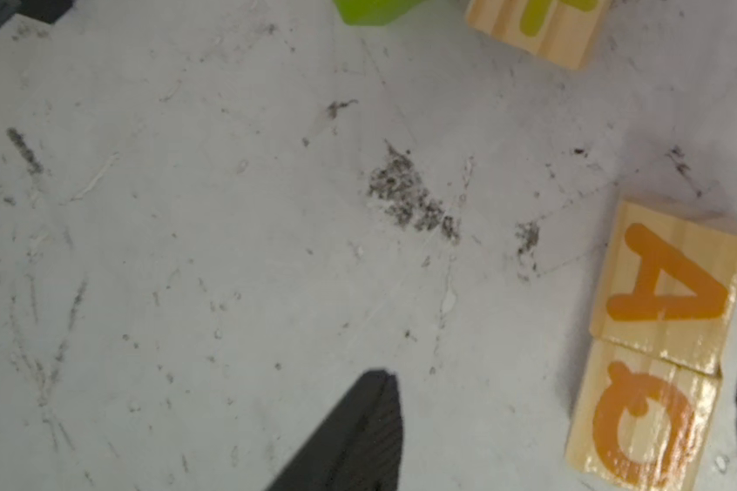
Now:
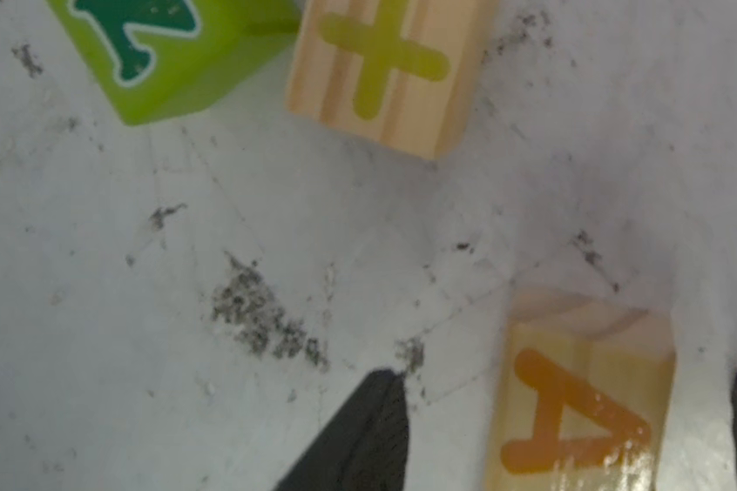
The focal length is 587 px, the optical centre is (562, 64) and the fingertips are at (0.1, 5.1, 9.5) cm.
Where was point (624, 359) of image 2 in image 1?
[711, 238]
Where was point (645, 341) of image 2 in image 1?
[727, 228]
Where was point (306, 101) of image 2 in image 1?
[482, 19]
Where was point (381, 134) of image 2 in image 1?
[539, 49]
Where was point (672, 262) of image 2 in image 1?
out of view
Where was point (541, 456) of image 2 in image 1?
[639, 308]
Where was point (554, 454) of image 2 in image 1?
[649, 306]
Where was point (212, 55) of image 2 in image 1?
out of view
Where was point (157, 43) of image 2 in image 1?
out of view
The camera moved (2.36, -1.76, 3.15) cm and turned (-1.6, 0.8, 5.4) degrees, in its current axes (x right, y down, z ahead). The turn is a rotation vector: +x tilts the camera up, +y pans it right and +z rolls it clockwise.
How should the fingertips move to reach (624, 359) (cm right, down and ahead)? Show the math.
Same point in image 1: (711, 238)
Lens distortion: small
With the camera's turn undone = (711, 238) rotated by (1.6, -0.8, -5.4) degrees = (716, 206)
Disparity in y = 206 - 359 = -153 px
Pixels from centre = 206 - 64 = 142 px
Depth = (focal length · move down - pixels from centre · move ahead) / disparity = (587 · (-1.76) - 142 · 3.15) / (-153) = (-1033.12 - 447.3) / (-153) = -1480.42 / (-153) = 9.7 cm
Right of the camera ≈ 1.0 cm
Down from the camera ≈ 4.5 cm
Offset = (right, down, depth) - fingertips = (1.0, 4.5, 9.7) - (0.1, 5.1, 9.5) = (0.9, -0.6, 0.2) cm
Is that point where the fingertips would close? yes
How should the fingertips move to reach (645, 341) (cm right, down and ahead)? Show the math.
Same point in image 1: (727, 228)
Lens distortion: small
With the camera's turn undone = (727, 228) rotated by (1.6, -0.8, -5.4) degrees = (731, 194)
Disparity in y = 194 - 341 = -147 px
Pixels from centre = 194 - 64 = 130 px
Depth = (focal length · move down - pixels from centre · move ahead) / disparity = (587 · (-1.76) - 130 · 3.15) / (-147) = (-1033.12 - 409.5) / (-147) = -1442.62 / (-147) = 9.8 cm
Right of the camera ≈ 1.4 cm
Down from the camera ≈ 4.3 cm
Offset = (right, down, depth) - fingertips = (1.4, 4.3, 9.8) - (0.1, 5.1, 9.5) = (1.3, -0.8, 0.3) cm
Is that point where the fingertips would close? maybe
